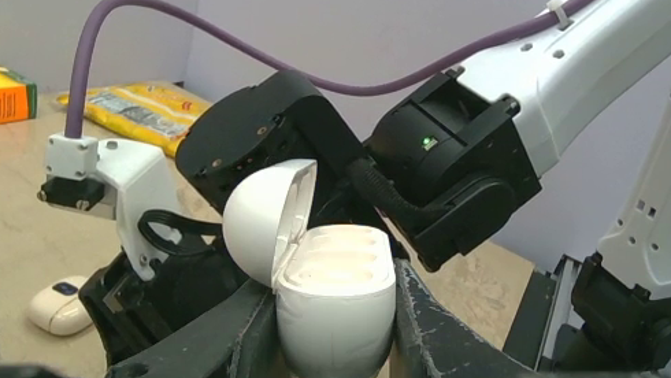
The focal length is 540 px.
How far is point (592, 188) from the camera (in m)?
0.741
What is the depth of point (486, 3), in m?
0.734
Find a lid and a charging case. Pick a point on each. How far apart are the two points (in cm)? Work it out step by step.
Lid: pixel (267, 210), depth ≈ 10.3 cm
Charging case: pixel (330, 274), depth ≈ 10.4 cm
Gap in the image plane ≈ 1.7 cm
Depth gap = 10.4 − 10.3 = 0.1 cm
Straight-line distance = √(gap in the image plane² + depth gap²) = √(1.7² + 0.1²) = 1.7 cm
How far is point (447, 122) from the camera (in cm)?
26.4
